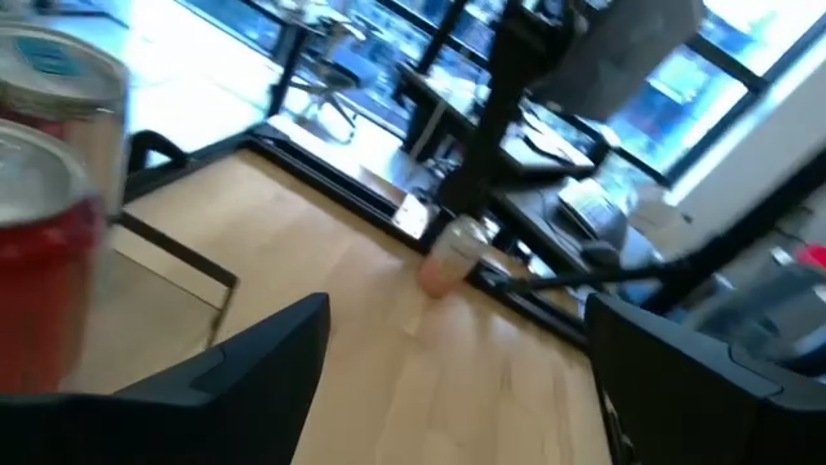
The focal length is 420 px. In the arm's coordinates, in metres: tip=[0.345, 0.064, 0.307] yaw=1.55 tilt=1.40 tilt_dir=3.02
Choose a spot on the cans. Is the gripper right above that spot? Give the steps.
Cans: pixel (52, 194)
Spot straight below the gripper: below the image
Error right in the image ≈ -0.117 m
Error up in the image ≈ 0.035 m
Image right, in the arm's axes = (cos(yaw), sin(yaw)) = (cos(1.55), sin(1.55)) = (0.021, 1.000)
Image up, in the arm's axes = (-sin(yaw), cos(yaw)) = (-1.000, 0.021)
Move = error right * image right + error up * image up = -0.117 * (0.021, 1.000) + 0.035 * (-1.000, 0.021) = (-0.037, -0.116) m
New position = tip + move = (0.345, 0.064) + (-0.037, -0.116) = (0.308, -0.052) m
Distance to move = sqrt((-0.037)^2 + (-0.116)^2) = 0.122 m
Lined up (within 0.02 m)? 0.122 >= 0.02, so no
